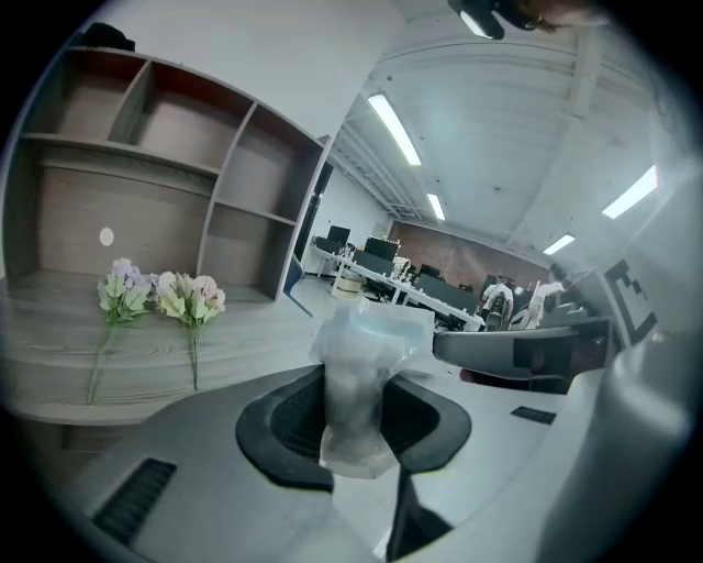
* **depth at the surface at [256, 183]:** 47 cm
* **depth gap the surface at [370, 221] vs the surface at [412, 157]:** 307 cm
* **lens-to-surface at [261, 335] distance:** 36 cm
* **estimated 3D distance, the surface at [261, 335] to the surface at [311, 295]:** 255 cm
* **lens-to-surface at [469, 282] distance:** 409 cm
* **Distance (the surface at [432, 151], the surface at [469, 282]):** 356 cm
